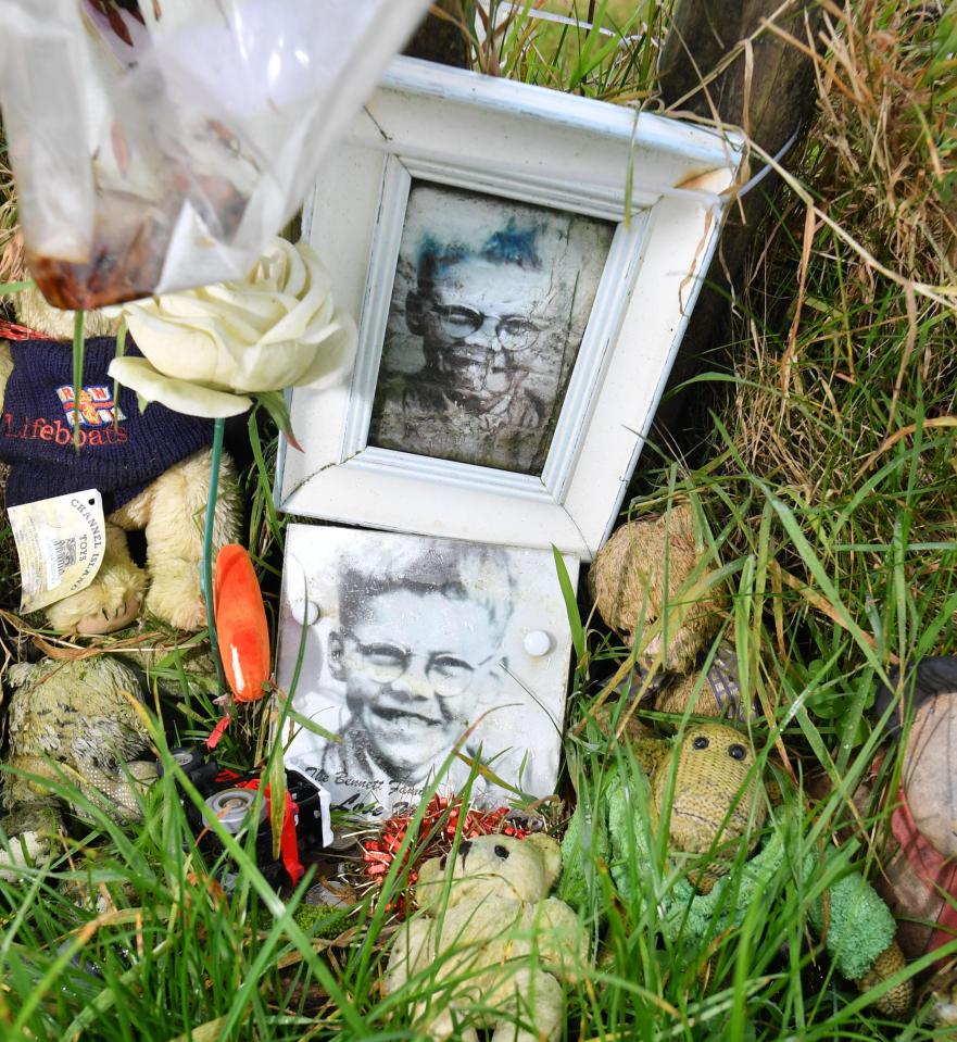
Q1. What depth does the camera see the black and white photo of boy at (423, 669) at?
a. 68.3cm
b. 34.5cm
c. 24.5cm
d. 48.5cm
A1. a

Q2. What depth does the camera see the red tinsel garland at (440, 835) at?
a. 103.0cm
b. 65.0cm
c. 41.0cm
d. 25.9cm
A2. b

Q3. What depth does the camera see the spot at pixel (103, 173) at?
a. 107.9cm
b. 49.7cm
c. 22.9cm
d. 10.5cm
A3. b

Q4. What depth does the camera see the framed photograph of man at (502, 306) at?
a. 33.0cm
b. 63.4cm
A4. b

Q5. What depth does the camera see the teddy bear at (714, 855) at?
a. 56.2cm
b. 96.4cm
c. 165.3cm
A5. a

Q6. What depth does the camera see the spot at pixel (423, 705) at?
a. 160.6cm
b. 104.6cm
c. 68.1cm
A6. c

